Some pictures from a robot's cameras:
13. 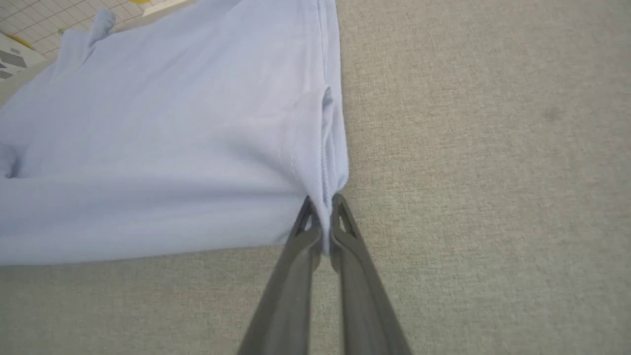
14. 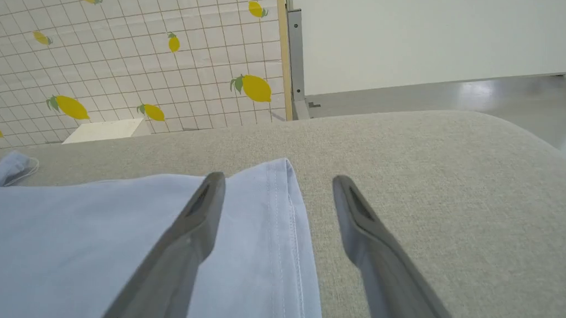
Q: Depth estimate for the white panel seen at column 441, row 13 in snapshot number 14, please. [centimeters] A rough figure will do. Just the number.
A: 87
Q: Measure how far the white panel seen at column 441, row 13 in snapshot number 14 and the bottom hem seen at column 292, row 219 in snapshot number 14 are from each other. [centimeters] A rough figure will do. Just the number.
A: 96
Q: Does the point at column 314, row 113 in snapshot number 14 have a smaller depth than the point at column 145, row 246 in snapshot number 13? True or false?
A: false
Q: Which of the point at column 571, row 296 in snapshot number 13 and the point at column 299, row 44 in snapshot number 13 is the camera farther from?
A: point at column 299, row 44 in snapshot number 13
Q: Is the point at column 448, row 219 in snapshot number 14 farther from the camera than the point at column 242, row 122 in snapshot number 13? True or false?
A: true
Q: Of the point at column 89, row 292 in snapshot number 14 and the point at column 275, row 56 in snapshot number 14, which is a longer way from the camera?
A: point at column 275, row 56 in snapshot number 14
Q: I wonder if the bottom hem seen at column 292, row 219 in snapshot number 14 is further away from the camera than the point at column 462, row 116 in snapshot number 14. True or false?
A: false
